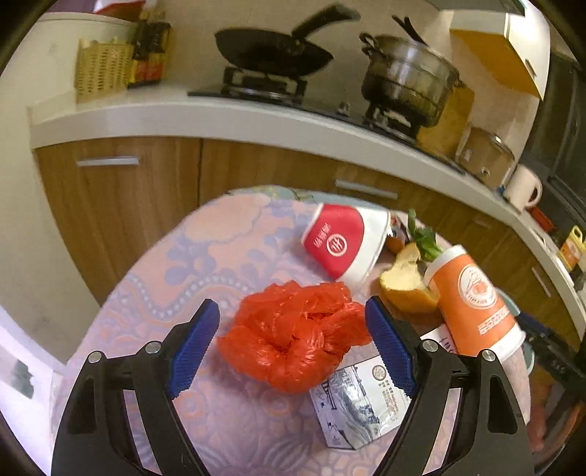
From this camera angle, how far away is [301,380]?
0.101 meters

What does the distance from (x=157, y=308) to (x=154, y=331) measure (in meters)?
0.020

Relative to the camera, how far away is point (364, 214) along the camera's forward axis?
8.56 inches

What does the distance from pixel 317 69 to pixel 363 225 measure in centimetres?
48.6

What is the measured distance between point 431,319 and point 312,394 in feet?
0.469

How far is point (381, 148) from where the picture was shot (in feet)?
1.095

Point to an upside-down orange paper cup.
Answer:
(476,304)

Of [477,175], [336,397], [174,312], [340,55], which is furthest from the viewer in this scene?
[477,175]

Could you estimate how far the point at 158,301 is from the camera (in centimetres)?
15.0

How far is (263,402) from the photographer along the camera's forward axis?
0.120 m

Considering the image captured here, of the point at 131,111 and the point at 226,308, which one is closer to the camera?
the point at 226,308

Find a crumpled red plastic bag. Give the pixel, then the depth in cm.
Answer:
[293,344], 11.2 cm

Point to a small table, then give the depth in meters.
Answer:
(227, 421), 0.105 meters

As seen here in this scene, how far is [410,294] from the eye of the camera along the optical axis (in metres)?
0.170

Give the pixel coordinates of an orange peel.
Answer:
(403, 286)

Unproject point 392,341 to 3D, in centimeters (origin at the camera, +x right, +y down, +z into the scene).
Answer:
(4.0, 4.0, 7.8)

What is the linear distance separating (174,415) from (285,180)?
35.8 cm

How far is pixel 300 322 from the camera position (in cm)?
12.0

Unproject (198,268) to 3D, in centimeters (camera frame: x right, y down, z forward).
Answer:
(-8.2, 2.2, 18.3)

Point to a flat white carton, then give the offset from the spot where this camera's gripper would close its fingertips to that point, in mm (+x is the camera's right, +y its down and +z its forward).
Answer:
(359, 406), offset (38, 59, -31)

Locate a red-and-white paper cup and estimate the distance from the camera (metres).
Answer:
(341, 244), 0.210 metres

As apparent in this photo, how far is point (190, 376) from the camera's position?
0.072 meters

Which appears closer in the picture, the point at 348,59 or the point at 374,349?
the point at 374,349
